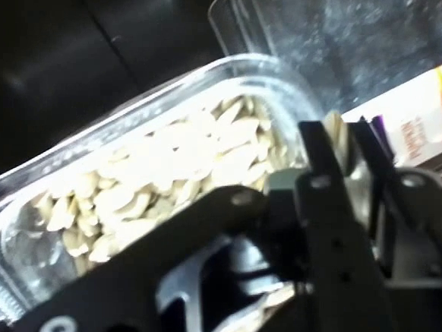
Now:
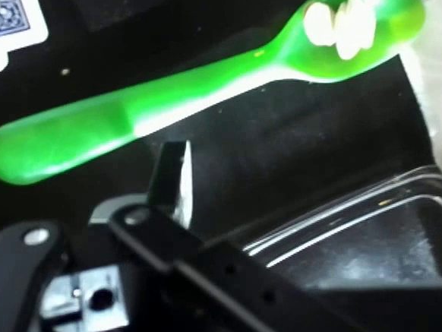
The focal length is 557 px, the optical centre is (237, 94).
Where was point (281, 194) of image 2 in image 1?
out of view
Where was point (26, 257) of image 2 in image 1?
on the gripper
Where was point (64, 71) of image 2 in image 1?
out of view
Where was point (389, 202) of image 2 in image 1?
out of view
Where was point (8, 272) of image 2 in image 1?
on the gripper
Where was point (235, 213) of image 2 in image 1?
out of view
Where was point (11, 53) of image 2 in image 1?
out of view
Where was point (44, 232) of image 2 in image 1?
on the gripper
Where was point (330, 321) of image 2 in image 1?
on the gripper
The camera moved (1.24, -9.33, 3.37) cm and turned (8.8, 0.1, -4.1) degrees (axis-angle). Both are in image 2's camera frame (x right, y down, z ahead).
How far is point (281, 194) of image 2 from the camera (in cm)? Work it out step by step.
Match in image 1: out of view, so can't triangulate
Depth by eye ≈ 21.9 cm
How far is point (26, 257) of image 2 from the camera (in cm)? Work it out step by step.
Match in image 1: it moves with the camera, so can't triangulate
Depth by eye ≈ 10.0 cm
